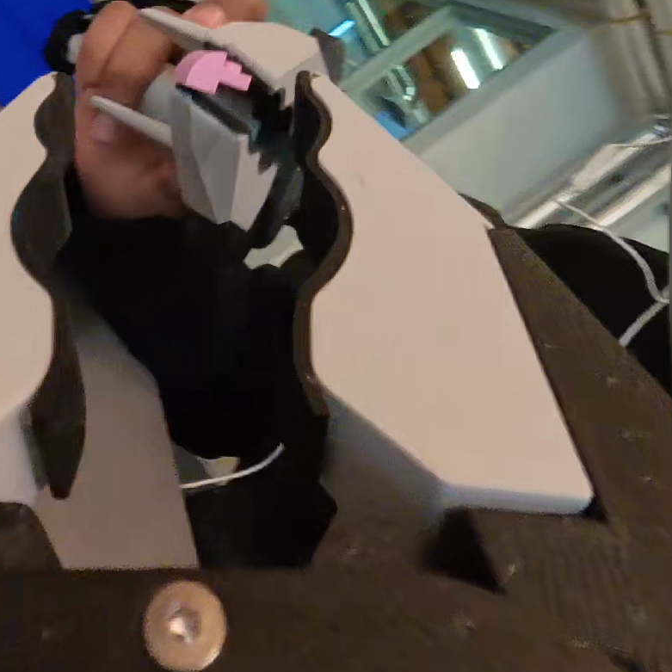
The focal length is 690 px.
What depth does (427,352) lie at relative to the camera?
8.3cm

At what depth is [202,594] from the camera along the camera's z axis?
0.191 feet

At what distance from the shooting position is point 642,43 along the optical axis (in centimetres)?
303.8

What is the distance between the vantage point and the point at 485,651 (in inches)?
2.35

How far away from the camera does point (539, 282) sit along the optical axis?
93mm

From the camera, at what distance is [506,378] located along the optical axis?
8.2 centimetres

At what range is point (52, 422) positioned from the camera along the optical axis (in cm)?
7.2

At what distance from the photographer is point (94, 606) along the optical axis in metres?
0.055

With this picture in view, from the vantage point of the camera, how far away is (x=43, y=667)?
0.053 meters
